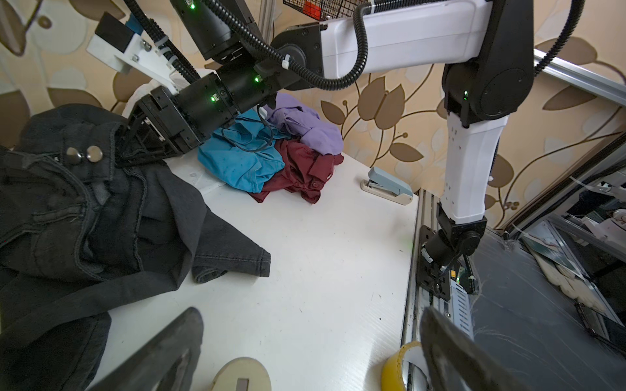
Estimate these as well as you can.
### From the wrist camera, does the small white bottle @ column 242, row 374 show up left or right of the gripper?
left

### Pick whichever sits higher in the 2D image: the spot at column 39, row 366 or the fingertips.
The fingertips

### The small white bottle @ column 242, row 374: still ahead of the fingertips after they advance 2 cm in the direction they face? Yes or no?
Yes

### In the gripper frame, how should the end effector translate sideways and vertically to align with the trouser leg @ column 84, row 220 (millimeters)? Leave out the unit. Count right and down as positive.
[-233, 35]

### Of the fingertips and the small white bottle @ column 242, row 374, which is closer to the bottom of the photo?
The small white bottle @ column 242, row 374

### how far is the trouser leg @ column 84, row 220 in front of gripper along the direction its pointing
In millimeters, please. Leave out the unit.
132

